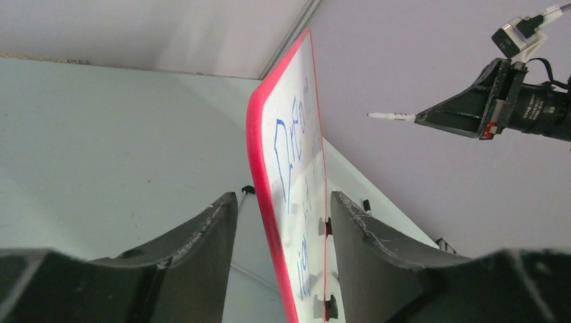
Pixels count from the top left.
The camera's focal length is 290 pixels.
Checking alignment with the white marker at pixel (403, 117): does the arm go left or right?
right
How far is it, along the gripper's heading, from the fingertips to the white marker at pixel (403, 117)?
0.248 m
